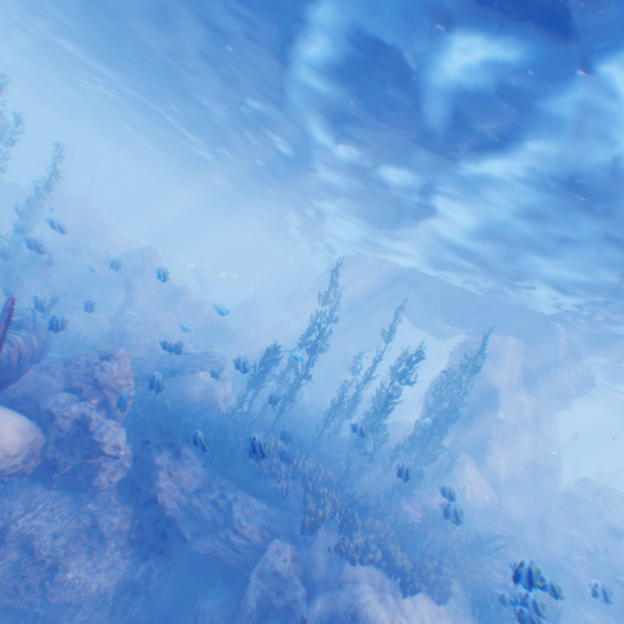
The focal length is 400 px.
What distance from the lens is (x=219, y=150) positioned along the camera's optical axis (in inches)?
1127

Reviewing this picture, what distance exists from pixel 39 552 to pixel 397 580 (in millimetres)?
8978

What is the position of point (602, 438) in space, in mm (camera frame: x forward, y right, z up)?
(71865, 54504, -23833)

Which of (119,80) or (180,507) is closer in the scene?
(180,507)

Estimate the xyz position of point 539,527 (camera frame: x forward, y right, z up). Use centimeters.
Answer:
(1908, 1150, -1088)

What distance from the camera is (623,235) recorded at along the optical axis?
12.5 metres

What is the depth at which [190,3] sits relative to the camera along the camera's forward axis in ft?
45.7

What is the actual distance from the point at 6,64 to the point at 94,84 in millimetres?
18272

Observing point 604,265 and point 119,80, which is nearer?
point 604,265

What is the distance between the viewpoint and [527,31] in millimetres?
8285

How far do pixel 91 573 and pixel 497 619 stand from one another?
12042mm

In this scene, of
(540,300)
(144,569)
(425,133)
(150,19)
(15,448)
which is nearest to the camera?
(15,448)

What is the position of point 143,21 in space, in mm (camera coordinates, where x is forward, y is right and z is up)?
(17013, -6661, 11414)

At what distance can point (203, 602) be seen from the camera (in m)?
10.1

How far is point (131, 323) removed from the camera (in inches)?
705

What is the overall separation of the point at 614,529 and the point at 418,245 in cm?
1791

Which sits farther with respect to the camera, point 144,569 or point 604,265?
point 604,265

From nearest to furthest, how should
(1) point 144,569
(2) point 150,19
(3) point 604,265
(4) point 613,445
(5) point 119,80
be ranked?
(1) point 144,569 → (3) point 604,265 → (2) point 150,19 → (5) point 119,80 → (4) point 613,445

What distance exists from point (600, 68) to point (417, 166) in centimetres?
781

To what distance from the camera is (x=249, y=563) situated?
10.4 meters

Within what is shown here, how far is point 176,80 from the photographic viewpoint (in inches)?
822

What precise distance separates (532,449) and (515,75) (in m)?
21.2

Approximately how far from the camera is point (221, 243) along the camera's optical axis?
76.7m
